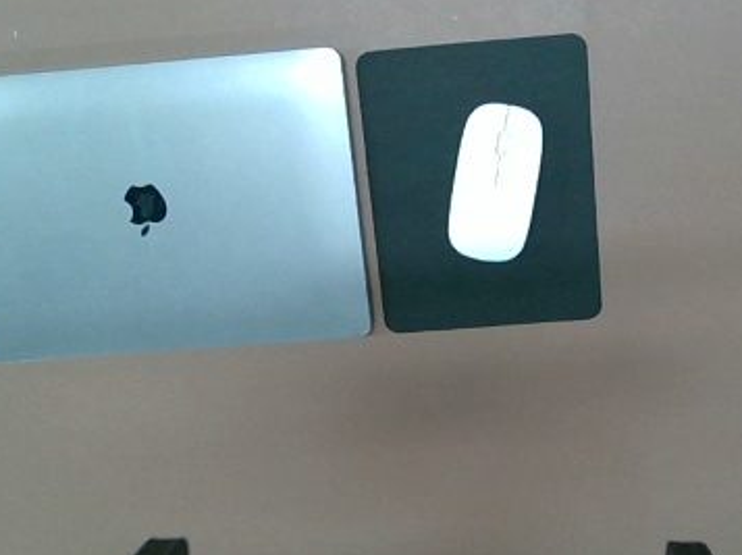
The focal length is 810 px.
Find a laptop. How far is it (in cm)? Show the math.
Location: (144, 206)
Edges: (135, 66), (160, 350)
Span in pixels = √((160 − 135)² + (350 − 66)²) = 285 px
Real span ≈ 21.1 cm
Distance = focal length × real span / span in pixels = 810 × 21.1 / 285 = 60.0 cm
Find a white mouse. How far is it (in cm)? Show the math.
Location: (495, 186)
Edges: (481, 261), (509, 105)
Span in pixels = √((509 − 481)² + (261 − 105)²) = 158 px
Real span ≈ 11.4 cm
Distance = focal length × real span / span in pixels = 810 × 11.4 / 158 = 58.4 cm
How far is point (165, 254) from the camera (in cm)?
59.8
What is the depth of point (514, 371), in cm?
61.5
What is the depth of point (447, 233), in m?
0.592
